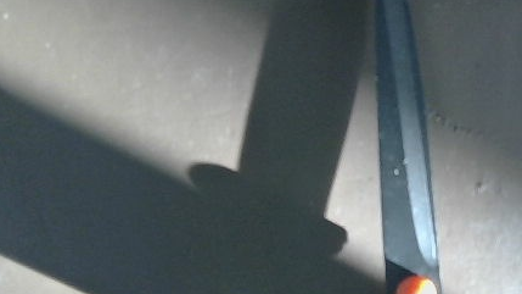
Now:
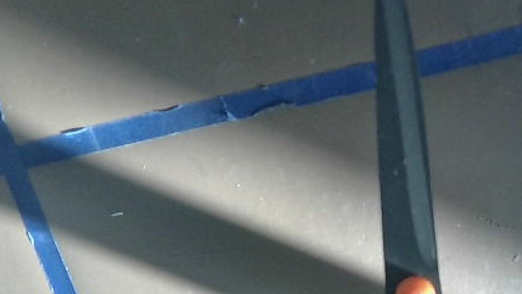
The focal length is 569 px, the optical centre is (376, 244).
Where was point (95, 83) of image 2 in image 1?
out of view
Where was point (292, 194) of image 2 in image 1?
[106, 42]
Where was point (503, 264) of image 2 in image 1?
[459, 195]
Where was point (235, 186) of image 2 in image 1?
[3, 18]
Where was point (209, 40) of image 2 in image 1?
out of view
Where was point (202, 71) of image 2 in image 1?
out of view
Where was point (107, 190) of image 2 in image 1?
out of view
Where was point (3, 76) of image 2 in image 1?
out of view
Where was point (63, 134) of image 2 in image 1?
out of view
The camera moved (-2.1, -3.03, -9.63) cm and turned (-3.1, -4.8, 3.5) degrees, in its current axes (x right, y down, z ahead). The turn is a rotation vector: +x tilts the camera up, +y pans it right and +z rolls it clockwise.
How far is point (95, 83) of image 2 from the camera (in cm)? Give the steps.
Same point in image 1: out of view, so can't triangulate
Depth ≈ 21.9 cm
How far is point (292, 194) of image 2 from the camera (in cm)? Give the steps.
Same point in image 1: (106, 42)
Lens distortion: small
With the camera's turn undone = (106, 42) rotated by (3.1, 4.8, -3.5) degrees = (145, 30)
Shift in y = 30 - 194 = -164 px
Pixels from centre = 30 - 244 = -214 px
Depth = (focal length * move down - pixels from centre * move ahead) / shift = (569 * (-3.03) - (-214) * (-9.63)) / (-164) = (-1724.07 - 2060.82) / (-164) = -3784.89 / (-164) = 23.1 cm
